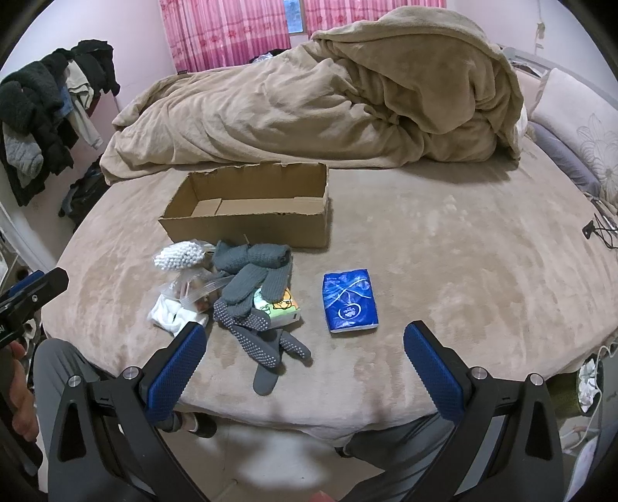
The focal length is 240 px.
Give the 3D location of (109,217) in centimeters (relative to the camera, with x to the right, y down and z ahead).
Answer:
(-50.8, -9.1, 45.8)

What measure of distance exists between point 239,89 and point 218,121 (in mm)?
101

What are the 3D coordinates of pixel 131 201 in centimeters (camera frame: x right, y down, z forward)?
(-45.1, -13.5, 48.8)

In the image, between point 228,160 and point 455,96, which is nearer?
point 455,96

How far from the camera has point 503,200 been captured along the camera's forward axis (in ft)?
1.248

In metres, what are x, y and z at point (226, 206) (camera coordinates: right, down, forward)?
(-0.143, -0.084, 0.408)

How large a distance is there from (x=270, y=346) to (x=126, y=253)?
0.356 meters

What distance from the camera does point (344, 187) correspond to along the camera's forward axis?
0.429 meters

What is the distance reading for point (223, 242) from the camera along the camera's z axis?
328 mm

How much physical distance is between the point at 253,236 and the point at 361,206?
0.613 ft

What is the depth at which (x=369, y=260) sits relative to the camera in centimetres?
31.3

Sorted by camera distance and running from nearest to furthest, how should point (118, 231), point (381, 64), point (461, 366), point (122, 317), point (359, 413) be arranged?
1. point (461, 366)
2. point (359, 413)
3. point (122, 317)
4. point (381, 64)
5. point (118, 231)

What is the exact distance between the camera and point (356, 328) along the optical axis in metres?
0.246

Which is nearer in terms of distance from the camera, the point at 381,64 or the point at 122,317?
the point at 122,317

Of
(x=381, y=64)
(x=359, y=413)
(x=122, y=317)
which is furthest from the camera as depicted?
(x=381, y=64)

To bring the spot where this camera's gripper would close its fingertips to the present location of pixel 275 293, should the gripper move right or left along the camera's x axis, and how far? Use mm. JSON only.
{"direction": "left", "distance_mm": 33}

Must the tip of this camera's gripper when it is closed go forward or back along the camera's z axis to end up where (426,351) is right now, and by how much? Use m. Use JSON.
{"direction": "back", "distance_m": 0.046}

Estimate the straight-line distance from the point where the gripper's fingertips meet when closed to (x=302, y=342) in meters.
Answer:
0.144

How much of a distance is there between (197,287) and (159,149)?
0.487 m

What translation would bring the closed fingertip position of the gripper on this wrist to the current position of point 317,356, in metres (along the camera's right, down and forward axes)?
(0.012, 0.078, 0.118)

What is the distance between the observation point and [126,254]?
1.198 feet

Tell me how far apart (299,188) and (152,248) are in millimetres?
285

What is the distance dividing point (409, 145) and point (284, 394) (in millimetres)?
513

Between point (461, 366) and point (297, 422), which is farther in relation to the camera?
point (297, 422)

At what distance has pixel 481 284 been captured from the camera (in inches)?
10.62

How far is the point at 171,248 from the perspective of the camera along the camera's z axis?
263 millimetres

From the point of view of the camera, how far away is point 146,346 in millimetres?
261
